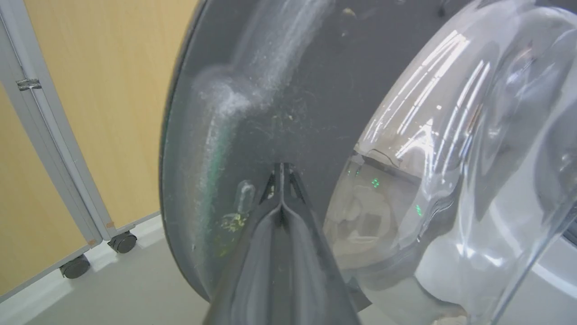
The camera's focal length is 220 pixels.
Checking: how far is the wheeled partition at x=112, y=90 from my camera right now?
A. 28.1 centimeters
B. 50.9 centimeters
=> B
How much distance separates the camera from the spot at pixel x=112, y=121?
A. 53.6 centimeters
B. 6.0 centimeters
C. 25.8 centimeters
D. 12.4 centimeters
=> A
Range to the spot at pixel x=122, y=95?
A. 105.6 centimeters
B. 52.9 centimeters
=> B
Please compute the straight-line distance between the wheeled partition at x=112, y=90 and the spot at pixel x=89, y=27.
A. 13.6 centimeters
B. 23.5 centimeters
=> A
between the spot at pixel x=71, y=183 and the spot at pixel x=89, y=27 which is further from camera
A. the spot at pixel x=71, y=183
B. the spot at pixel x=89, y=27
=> A
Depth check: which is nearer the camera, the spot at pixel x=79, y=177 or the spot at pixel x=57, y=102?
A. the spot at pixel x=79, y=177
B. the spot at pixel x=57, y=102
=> B
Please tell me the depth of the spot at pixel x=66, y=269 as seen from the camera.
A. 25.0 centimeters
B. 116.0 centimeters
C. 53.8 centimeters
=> C
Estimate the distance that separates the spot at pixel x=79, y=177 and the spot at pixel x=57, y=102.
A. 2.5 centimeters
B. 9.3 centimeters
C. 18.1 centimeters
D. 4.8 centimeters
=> C
